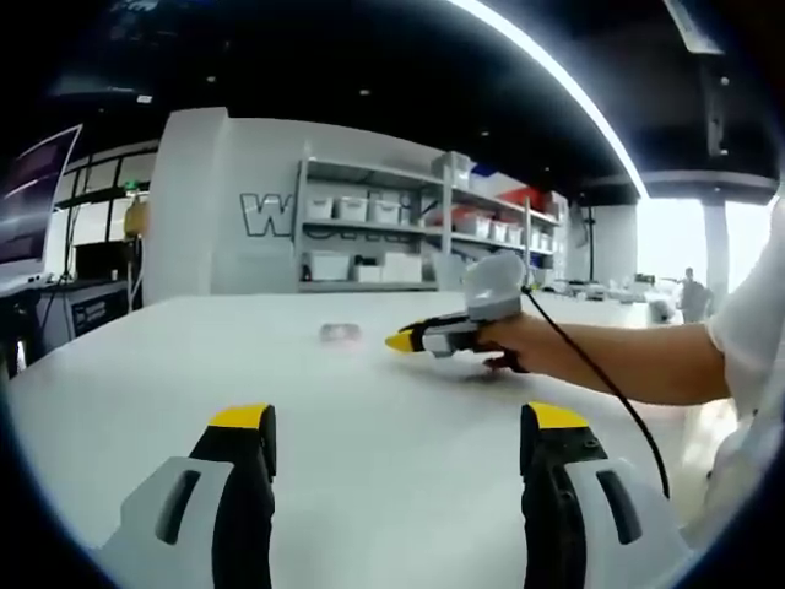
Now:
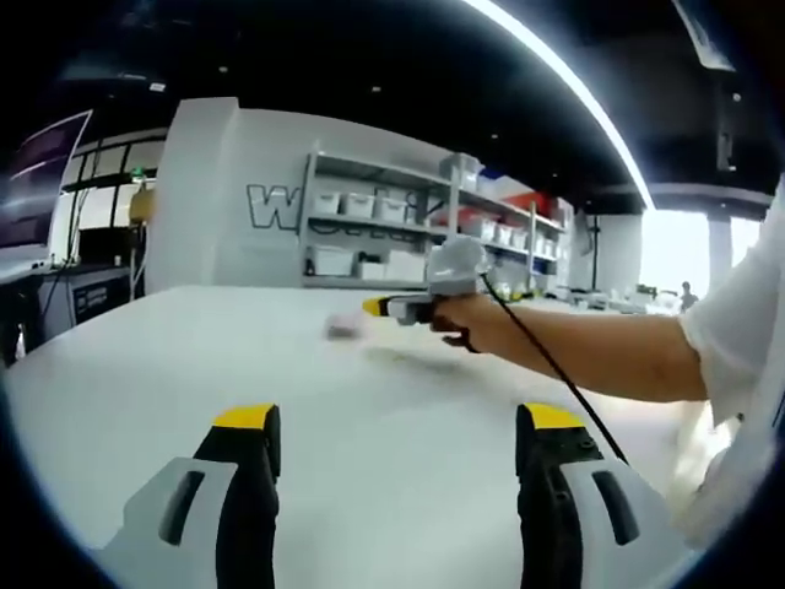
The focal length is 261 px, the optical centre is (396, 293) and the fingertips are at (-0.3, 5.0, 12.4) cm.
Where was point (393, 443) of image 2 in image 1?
[389, 444]
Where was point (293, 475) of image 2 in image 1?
[288, 478]
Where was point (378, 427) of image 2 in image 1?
[374, 429]
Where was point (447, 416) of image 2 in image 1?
[444, 415]
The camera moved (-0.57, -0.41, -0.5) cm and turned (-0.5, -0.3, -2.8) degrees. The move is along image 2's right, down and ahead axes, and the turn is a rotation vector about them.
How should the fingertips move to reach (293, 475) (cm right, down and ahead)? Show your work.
Match in image 1: (288, 478)
Lens distortion: too large to triangulate
Depth by eye ~ 13.1 cm
Right of the camera ~ -6.8 cm
Down from the camera ~ 11.9 cm
From the fingertips = (right, down, depth) - fingertips = (-6.8, 11.9, 13.1) - (-0.3, 5.0, 12.4) = (-6.5, 6.9, 0.7) cm
Would the fingertips close on that exact spot? no
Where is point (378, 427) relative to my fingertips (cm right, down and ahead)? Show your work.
Match in image 1: (374, 429)
Lens distortion: small
Corrected for the turn = (374, 429) rotated by (0.5, 0.3, 2.8) degrees = (369, 425)
Parallax in x = 369 - 378 = -9 px, too small to triangulate
Depth by eye ~ 20.5 cm
Right of the camera ~ -1.6 cm
Down from the camera ~ 11.6 cm
From the fingertips = (right, down, depth) - fingertips = (-1.6, 11.6, 20.5) - (-0.3, 5.0, 12.4) = (-1.3, 6.6, 8.1) cm
Would the fingertips close on that exact spot? no
